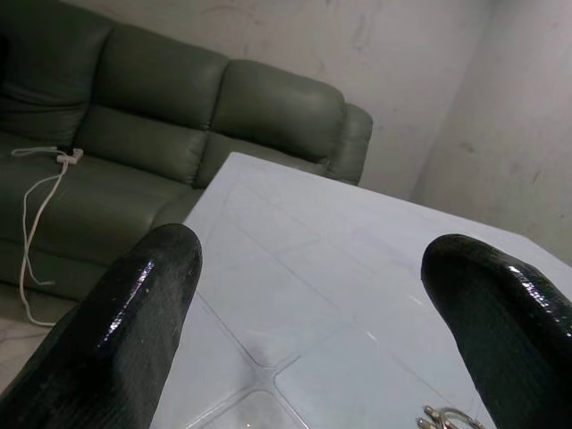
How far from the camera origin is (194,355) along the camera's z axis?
0.229 meters

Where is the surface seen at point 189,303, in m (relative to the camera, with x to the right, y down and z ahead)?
(-0.027, 0.023, 0.096)

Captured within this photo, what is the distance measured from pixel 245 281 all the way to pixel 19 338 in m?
1.021

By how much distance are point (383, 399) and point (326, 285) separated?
13.9cm

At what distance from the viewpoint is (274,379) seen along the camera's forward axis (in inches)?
9.10

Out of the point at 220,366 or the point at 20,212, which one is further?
the point at 20,212

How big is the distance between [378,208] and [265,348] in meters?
0.537

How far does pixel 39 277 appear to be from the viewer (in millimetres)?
1064

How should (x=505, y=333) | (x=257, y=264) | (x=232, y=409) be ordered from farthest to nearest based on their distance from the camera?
(x=257, y=264) → (x=232, y=409) → (x=505, y=333)

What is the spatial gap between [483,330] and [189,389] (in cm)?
17.7

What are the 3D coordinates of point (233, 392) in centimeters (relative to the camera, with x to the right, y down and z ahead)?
(-3.3, 10.4, 21.2)

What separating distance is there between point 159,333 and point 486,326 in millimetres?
67

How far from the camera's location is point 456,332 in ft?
0.292

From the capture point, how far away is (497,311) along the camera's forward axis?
7.2cm

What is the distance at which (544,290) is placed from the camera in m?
0.068

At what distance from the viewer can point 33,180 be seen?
100.0 cm

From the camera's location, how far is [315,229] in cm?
52.2

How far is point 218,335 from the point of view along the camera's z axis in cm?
25.3

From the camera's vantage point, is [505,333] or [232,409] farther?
[232,409]

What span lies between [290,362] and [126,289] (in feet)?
0.678

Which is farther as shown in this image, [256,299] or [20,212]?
[20,212]

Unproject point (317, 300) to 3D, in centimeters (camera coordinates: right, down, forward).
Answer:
(2.6, 8.0, 33.8)

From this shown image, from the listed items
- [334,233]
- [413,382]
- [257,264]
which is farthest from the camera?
[334,233]
